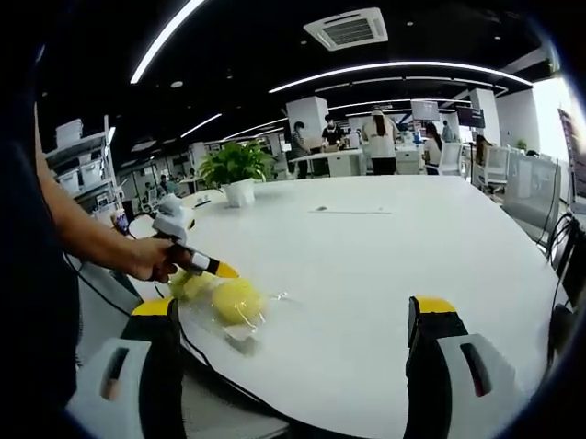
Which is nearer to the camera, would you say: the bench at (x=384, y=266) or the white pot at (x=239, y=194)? bench
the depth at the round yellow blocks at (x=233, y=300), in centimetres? 26.9
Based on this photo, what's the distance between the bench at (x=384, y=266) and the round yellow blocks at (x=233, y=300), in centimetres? 27.4
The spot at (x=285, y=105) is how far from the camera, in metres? 5.062
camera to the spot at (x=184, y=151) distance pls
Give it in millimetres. 5562
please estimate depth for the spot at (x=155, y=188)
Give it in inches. 195.3
